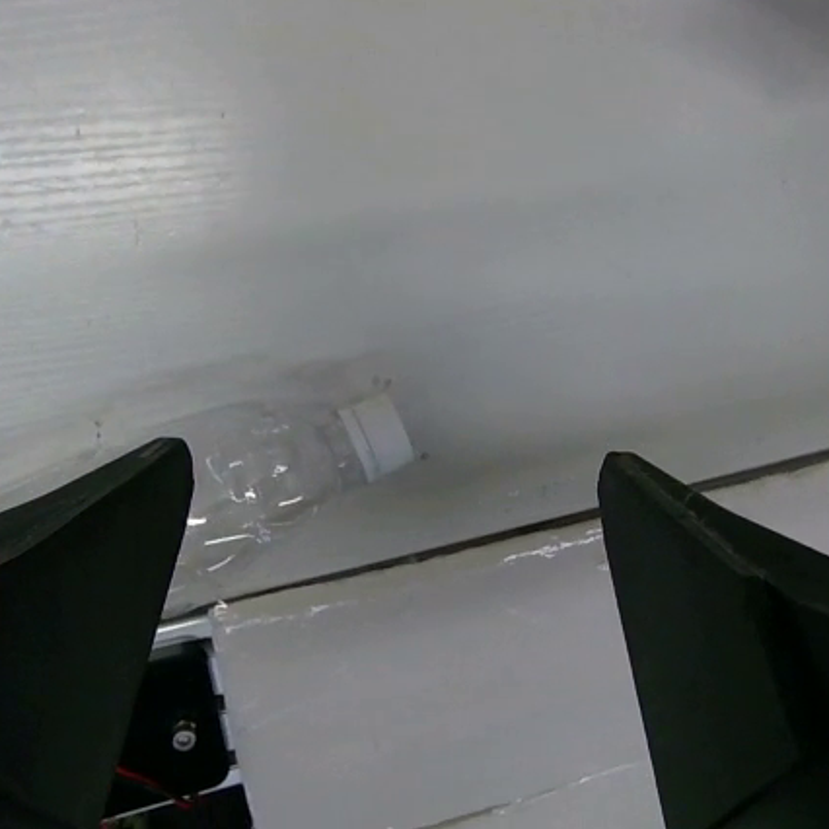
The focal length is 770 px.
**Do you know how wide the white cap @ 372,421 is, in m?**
It measures about 0.021 m.

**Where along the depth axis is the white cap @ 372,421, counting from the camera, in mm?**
Approximately 297 mm.

